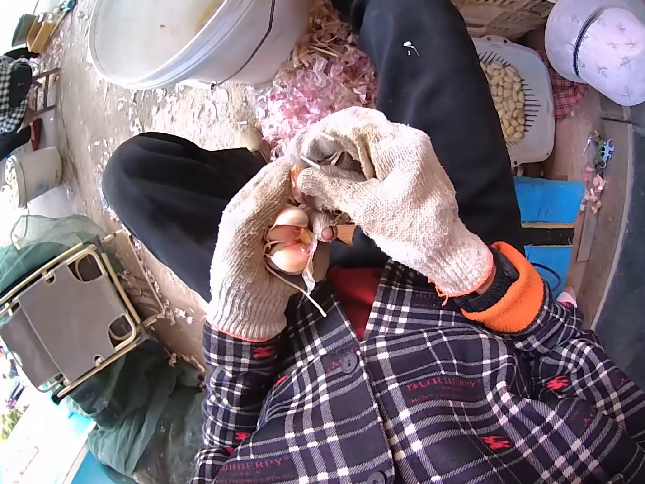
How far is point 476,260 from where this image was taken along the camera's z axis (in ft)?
0.541

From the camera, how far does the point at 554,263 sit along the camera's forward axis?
41.5cm

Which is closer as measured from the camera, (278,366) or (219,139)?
(278,366)

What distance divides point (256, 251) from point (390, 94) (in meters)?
0.200

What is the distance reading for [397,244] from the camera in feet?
0.539

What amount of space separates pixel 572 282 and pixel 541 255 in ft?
0.830

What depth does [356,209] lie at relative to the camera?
0.535 feet

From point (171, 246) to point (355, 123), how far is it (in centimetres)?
24.7

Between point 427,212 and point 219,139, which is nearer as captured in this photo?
point 427,212

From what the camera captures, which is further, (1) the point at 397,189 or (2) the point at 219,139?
(2) the point at 219,139

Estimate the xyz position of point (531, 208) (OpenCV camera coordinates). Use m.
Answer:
(0.372, -0.064, 0.393)

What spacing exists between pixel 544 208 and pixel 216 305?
53.1 cm

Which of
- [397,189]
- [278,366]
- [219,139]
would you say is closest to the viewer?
[397,189]

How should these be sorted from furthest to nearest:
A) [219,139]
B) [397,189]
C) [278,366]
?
[219,139] > [278,366] > [397,189]

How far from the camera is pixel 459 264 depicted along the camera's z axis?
0.538 feet

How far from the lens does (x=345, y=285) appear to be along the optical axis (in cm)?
24.9

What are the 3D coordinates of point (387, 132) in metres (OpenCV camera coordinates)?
(0.036, -0.063, 0.147)

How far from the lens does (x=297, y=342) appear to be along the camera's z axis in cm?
24.4

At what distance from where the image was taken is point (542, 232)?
40.6cm

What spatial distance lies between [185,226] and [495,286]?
0.996ft

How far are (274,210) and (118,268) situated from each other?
1.455 meters

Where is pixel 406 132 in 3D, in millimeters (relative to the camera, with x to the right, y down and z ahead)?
(48, -64, 148)

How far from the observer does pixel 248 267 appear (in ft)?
0.624
